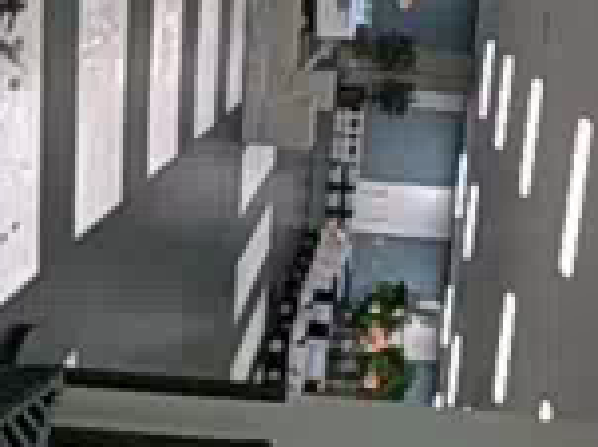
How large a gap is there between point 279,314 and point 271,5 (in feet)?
13.71

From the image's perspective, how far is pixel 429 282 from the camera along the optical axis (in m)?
14.12

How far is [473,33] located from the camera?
13516mm

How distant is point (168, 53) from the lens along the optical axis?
170.45 inches

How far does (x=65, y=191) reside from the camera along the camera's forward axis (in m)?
3.22

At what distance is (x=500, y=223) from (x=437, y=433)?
6.95m

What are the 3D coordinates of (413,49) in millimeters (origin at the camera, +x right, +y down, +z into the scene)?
(1887, -2851, 13726)

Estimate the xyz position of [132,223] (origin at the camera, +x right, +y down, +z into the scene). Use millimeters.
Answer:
(-760, -12, 4128)

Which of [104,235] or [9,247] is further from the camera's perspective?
[104,235]

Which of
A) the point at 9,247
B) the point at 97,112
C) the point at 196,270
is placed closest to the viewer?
the point at 9,247

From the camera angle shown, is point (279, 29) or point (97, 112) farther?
point (279, 29)

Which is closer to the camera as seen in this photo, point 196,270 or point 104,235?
point 104,235

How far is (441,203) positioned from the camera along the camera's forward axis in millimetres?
14001

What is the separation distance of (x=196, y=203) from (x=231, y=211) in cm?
131.5

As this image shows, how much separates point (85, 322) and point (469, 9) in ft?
36.50

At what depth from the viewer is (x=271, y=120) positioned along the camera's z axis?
6786mm

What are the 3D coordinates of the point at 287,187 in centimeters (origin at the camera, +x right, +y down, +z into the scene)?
(-11.3, -43.1, 1005.6)

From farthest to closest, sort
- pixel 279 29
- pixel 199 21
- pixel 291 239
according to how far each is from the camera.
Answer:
pixel 291 239
pixel 279 29
pixel 199 21

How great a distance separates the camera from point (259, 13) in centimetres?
680.0

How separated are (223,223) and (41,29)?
3.65 m

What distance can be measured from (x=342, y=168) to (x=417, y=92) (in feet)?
5.77

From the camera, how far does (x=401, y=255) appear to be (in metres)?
14.17

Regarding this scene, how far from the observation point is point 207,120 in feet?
18.05
